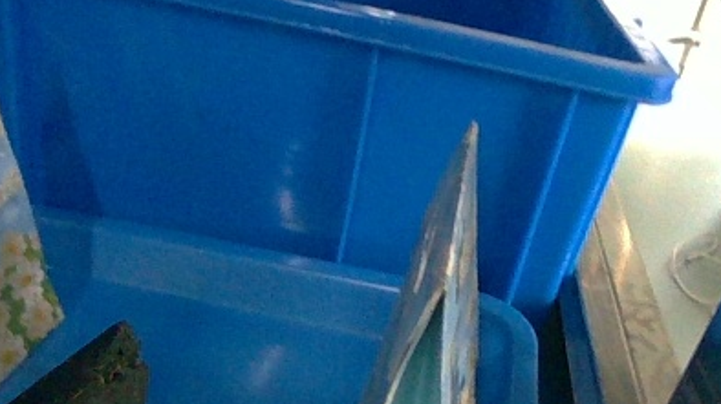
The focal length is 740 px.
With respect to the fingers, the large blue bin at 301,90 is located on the left.
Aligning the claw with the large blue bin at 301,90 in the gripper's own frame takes 2.1 in left and 2.9 in down.
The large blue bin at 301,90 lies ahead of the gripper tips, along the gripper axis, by 10.5 in.
